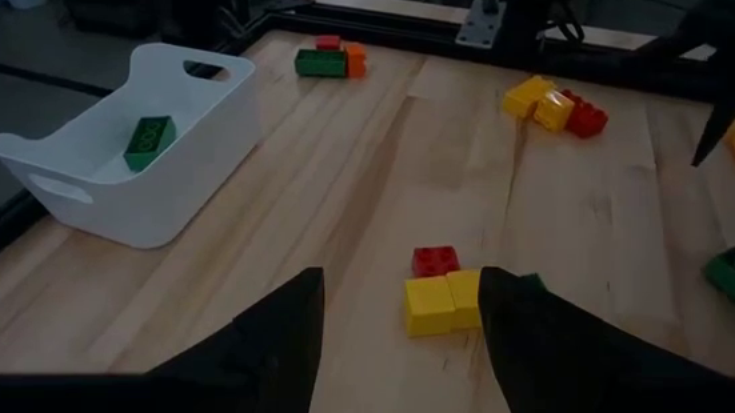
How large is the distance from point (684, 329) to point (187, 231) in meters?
0.399

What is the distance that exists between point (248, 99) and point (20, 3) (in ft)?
11.455

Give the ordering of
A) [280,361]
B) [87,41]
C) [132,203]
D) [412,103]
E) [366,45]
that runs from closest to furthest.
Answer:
[280,361] → [132,203] → [412,103] → [366,45] → [87,41]

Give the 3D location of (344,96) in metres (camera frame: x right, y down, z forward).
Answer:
(-0.028, -0.135, 0.534)

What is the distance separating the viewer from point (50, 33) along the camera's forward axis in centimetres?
264.0

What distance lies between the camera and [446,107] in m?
0.521

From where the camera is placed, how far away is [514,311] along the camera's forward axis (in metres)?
0.084

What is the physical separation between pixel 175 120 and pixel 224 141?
0.379 ft

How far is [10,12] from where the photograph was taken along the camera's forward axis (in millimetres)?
2860

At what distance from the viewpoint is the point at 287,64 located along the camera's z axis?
1.941 ft

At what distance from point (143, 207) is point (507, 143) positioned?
359mm

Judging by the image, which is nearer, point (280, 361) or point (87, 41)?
point (280, 361)

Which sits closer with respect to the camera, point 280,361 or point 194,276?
point 280,361

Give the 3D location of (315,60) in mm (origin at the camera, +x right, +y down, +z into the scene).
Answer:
(-66, -187, 555)

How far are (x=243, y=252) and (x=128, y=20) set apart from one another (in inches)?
109.65

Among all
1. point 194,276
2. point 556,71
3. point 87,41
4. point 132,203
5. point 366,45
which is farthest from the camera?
point 87,41

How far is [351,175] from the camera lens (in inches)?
16.91

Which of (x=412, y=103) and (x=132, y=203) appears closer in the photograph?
(x=132, y=203)

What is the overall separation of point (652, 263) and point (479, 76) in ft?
1.063

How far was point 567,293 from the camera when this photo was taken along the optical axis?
332mm

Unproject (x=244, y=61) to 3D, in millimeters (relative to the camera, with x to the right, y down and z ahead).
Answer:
(-119, -141, 422)

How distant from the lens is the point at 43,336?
0.300 meters

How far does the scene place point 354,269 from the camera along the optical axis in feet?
1.137
